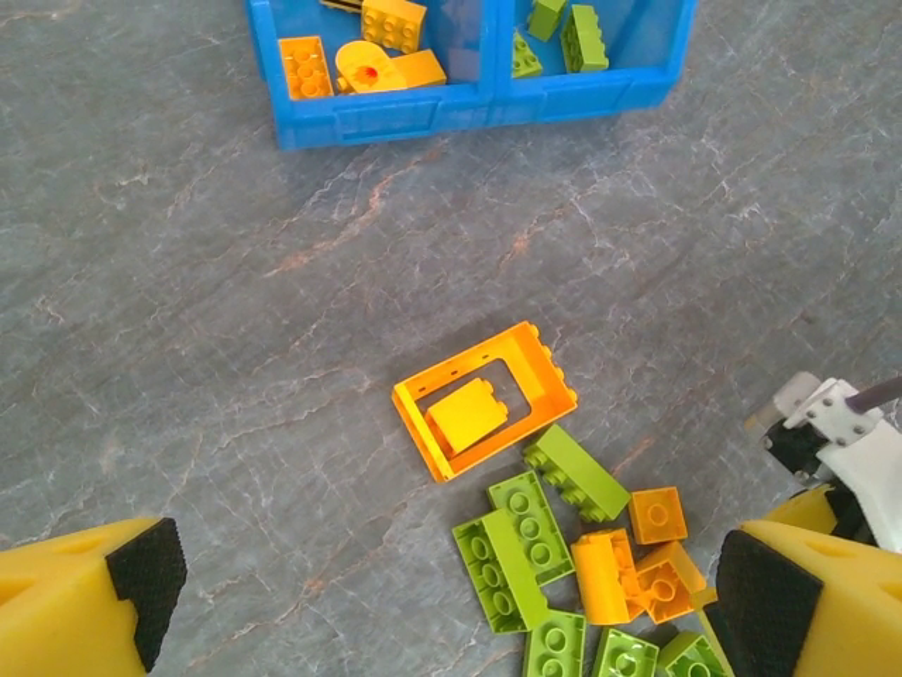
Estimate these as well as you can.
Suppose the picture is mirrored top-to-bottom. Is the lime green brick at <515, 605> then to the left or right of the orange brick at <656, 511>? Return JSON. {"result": "left"}
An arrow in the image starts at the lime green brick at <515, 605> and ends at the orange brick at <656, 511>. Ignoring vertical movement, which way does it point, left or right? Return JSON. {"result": "right"}
